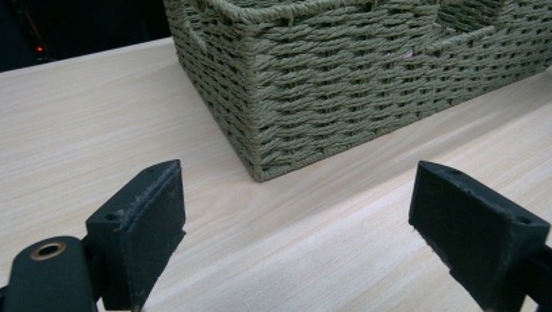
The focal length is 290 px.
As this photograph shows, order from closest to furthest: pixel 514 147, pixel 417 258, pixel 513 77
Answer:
pixel 417 258 → pixel 514 147 → pixel 513 77

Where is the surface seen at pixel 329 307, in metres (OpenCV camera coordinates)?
(0.030, 0.084, 0.162)

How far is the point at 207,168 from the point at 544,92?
355 millimetres

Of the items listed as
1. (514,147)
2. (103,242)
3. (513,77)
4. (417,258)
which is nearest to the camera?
(103,242)

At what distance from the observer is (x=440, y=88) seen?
0.27 metres

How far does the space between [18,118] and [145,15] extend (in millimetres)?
881

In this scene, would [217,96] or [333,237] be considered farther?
[217,96]

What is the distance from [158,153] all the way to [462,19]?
41.1 cm

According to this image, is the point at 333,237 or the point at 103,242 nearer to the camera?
the point at 103,242

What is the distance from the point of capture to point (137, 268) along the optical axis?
0.07 meters

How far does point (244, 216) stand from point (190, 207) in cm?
4.2

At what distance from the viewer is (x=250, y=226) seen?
20.2 cm

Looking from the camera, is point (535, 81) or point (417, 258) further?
point (535, 81)

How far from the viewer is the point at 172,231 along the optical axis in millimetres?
93

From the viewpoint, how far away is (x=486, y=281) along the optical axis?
2.83 inches

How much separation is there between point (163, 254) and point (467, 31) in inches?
17.92

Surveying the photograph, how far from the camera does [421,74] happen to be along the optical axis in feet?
0.81

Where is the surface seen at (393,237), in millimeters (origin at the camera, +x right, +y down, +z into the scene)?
(77, 53, 193)

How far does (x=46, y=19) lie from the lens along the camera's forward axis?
92.5 centimetres

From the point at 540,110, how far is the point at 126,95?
433mm

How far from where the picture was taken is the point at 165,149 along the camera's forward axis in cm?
26.3

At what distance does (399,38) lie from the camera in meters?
0.21

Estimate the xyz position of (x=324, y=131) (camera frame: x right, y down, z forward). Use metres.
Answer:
(0.037, -0.019, 0.229)
